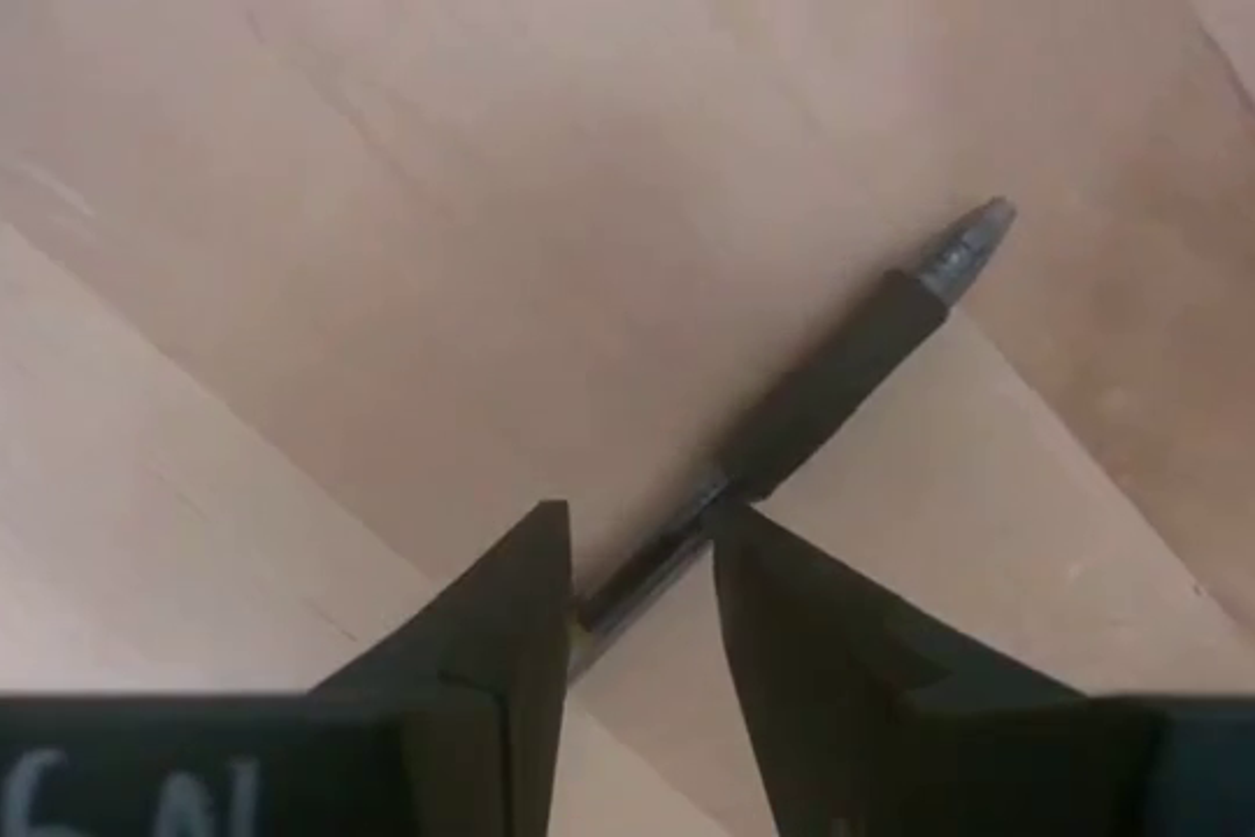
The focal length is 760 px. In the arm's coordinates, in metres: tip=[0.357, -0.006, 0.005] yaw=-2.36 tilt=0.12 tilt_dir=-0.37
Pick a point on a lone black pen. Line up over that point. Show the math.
Lone black pen: pixel (807, 424)
Where the gripper would land: (651, 508)
Gap right in the picture ≈ 0.024 m
Gap up in the picture ≈ 0.016 m
Picture right, in the arm's axes = (cos(yaw), sin(yaw)) = (cos(-2.36), sin(-2.36)) = (-0.710, -0.704)
Picture up, in the arm's axes = (-sin(yaw), cos(yaw)) = (0.704, -0.710)
Move = gap right · picture right + gap up · picture up = 0.024 · (-0.710, -0.704) + 0.016 · (0.704, -0.710) = (-0.006, -0.028) m
New position = tip + move = (0.357, -0.006) + (-0.006, -0.028) = (0.351, -0.034) m
Distance to move = √((-0.006)² + (-0.028)²) = 0.029 m
Lined up to begin with (within 0.02 m)? 0.029 ≥ 0.02, so no
